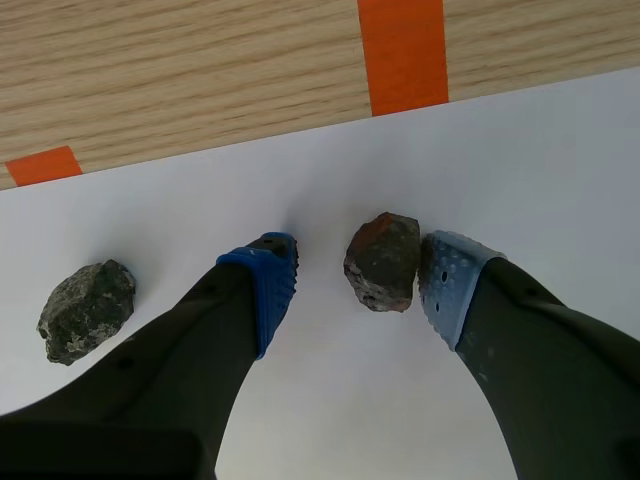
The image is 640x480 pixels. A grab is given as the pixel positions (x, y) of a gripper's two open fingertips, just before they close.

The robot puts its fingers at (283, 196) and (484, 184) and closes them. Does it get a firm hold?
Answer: No

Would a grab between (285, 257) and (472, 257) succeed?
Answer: Yes

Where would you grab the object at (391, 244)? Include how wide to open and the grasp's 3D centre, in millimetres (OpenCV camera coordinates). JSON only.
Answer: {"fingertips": [[307, 254], [448, 260]], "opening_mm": 41, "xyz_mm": [16, 3, 116]}

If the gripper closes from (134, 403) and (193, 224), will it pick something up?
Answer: No

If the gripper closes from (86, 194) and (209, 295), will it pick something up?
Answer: No

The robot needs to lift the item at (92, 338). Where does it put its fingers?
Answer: [[38, 247], [156, 341]]

